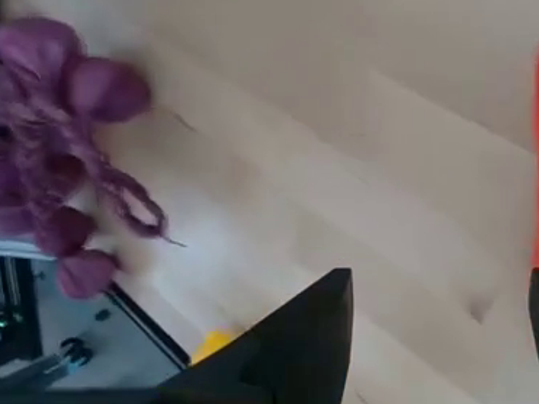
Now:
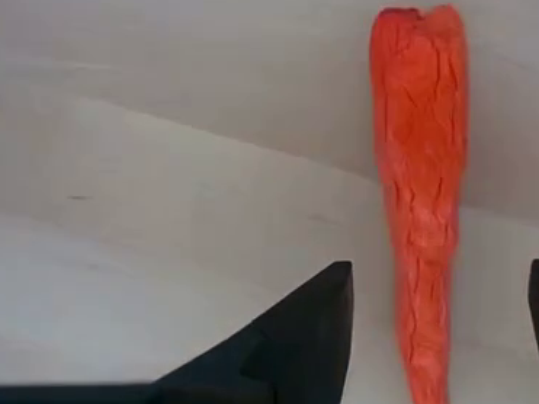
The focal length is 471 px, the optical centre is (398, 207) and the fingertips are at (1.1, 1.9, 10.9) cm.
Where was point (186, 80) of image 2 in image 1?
[431, 67]
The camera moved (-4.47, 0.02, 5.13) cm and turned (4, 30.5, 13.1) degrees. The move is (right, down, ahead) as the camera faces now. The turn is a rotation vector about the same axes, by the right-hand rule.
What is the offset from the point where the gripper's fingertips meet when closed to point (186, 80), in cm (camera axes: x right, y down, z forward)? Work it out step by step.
In image 1: (431, 67)
Lens distortion: small
With the camera's turn undone = (431, 67) rotated by (-4, -30.5, -13.1) degrees = (133, 114)
Shift in x = 133 - 186 = -53 px
Pixels from centre = 133 - 398 = -265 px
Depth = (focal length * move right - pixels from centre * move ahead) / shift = (471 * (-4.47) - (-265) * 5.13) / (-53) = (-2105.37 - (-1359.45)) / (-53) = -745.92 / (-53) = 14.1 cm
Right of the camera = (x - centre x) * depth / focal length = (186 - 398) * 14.1 / 471 = -6.3 cm
Down from the camera = (y - centre y) * depth / focal length = (80 - 207) * 14.1 / 471 = -3.8 cm
Offset = (right, down, depth) - fingertips = (-6.3, -3.8, 14.1) - (1.1, 1.9, 10.9) = (-7.4, -5.7, 3.2) cm
Between the fingers? no
